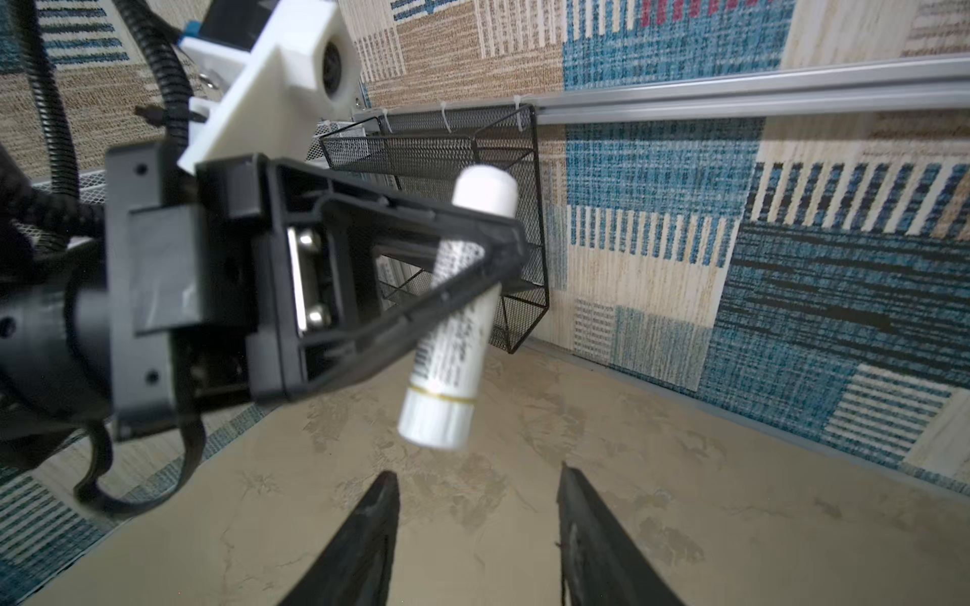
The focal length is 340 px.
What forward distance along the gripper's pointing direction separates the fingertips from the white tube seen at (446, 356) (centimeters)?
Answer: 3.1
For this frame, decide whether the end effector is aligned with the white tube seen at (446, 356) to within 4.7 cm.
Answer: Yes.
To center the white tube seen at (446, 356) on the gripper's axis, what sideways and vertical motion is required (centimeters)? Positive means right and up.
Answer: -1.0, 2.1
